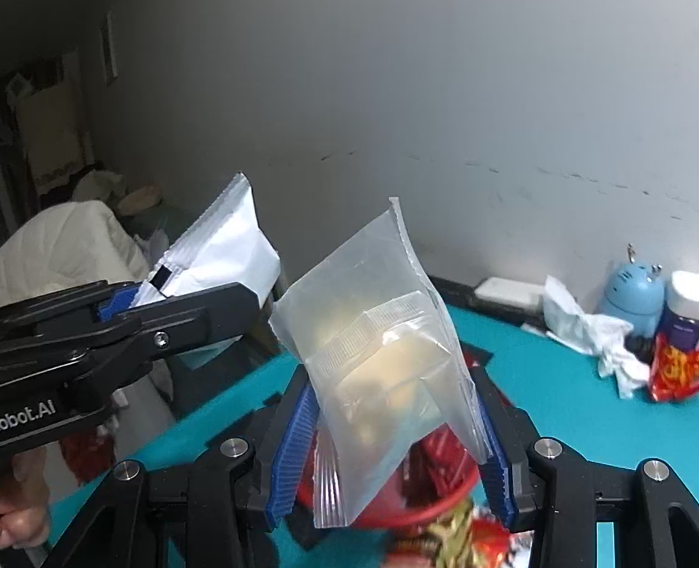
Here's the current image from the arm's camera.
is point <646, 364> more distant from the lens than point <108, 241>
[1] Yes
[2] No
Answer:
[2]
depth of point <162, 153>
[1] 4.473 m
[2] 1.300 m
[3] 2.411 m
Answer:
[2]
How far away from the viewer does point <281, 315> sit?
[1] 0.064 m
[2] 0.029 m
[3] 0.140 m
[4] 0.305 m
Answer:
[3]
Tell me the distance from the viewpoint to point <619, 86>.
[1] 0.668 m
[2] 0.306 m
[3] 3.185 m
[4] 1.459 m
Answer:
[2]
